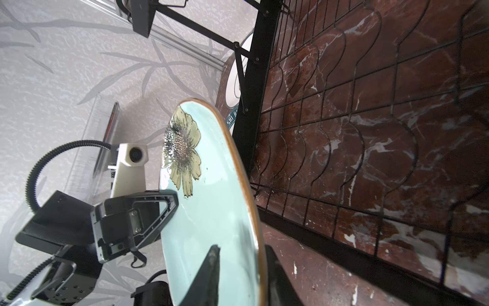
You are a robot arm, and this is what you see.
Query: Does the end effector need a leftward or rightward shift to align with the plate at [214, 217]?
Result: Left
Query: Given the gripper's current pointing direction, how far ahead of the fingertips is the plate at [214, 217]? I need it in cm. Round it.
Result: Roughly 5 cm
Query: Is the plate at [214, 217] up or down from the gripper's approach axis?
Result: Down
